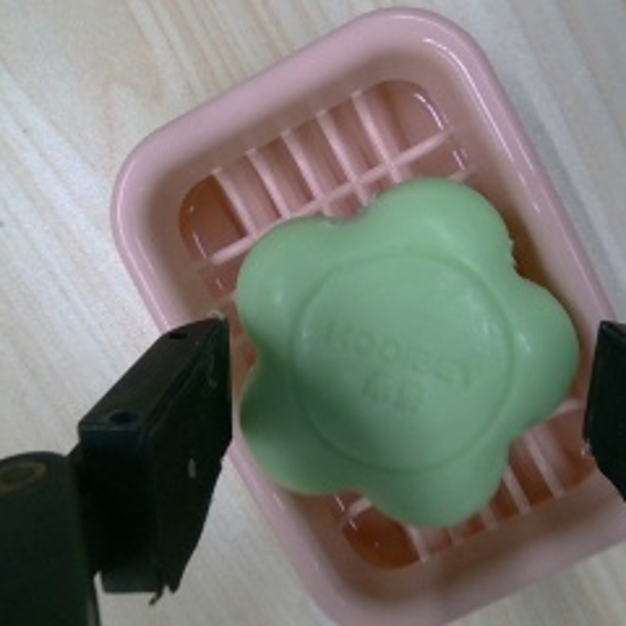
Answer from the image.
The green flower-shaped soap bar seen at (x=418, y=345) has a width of 2.2 inches.
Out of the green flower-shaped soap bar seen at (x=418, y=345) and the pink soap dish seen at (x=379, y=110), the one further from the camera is the pink soap dish.
